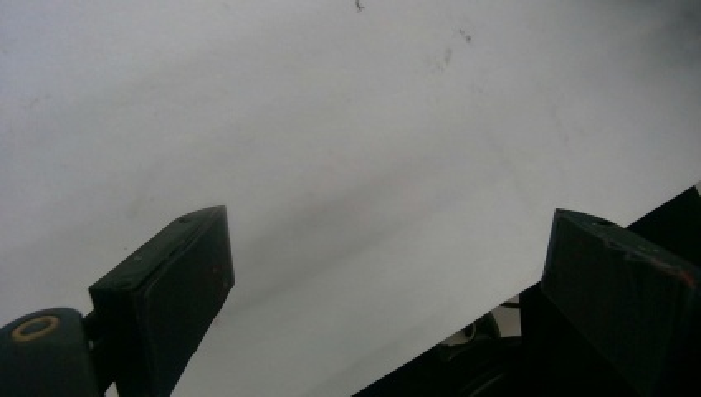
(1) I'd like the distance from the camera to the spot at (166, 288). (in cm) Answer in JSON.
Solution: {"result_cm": 6.8}
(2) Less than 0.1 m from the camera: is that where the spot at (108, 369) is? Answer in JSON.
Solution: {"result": true}
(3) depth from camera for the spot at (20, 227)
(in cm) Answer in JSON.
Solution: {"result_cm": 14.1}
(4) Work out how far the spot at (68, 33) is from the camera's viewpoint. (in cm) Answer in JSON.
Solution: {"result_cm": 14.1}
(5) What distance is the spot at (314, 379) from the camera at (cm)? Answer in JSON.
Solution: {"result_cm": 17.6}
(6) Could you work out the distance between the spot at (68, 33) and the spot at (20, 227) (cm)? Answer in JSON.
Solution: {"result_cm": 7.9}
